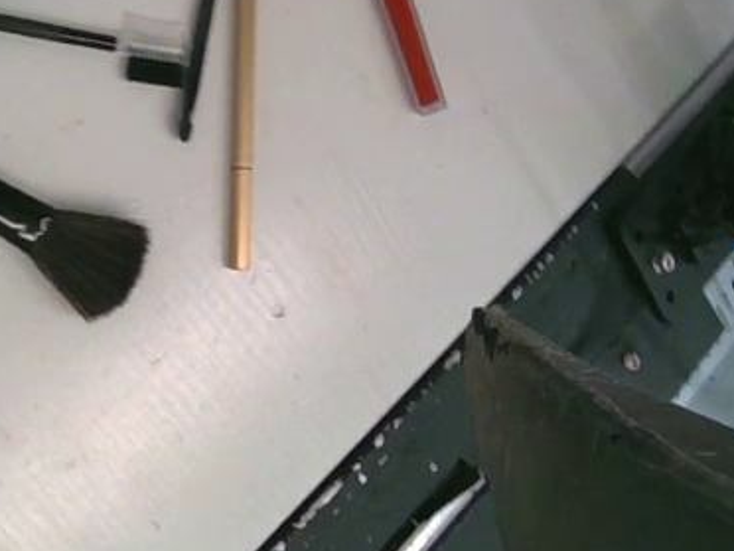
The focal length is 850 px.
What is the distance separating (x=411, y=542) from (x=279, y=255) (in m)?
0.146

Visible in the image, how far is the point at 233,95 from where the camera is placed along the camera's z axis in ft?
1.087

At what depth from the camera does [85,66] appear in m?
0.296

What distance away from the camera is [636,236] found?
1.502ft

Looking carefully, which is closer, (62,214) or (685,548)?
(685,548)

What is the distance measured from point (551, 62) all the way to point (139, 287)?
238 mm

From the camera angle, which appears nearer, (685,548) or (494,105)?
(685,548)

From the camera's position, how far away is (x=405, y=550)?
0.392 metres

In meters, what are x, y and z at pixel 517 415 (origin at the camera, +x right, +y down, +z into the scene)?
(0.021, 0.020, 0.126)

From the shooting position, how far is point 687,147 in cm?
48.0

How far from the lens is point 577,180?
1.461 feet

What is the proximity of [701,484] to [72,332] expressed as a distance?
0.258 m

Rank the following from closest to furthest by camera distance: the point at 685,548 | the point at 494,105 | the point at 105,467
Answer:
the point at 685,548, the point at 105,467, the point at 494,105

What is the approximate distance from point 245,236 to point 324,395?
0.261ft

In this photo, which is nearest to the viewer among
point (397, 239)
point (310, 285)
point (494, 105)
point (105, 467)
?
point (105, 467)

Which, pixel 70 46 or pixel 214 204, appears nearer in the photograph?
pixel 70 46

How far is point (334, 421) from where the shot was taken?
36.9cm

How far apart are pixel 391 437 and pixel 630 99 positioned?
221 mm

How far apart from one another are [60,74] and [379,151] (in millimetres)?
144

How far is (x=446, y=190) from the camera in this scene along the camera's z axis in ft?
1.303

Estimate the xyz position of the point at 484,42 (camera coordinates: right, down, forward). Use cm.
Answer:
(5.3, -10.9, 40.5)

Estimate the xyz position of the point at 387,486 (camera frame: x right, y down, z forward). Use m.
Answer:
(0.007, 0.093, 0.385)

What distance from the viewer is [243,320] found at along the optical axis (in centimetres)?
34.1
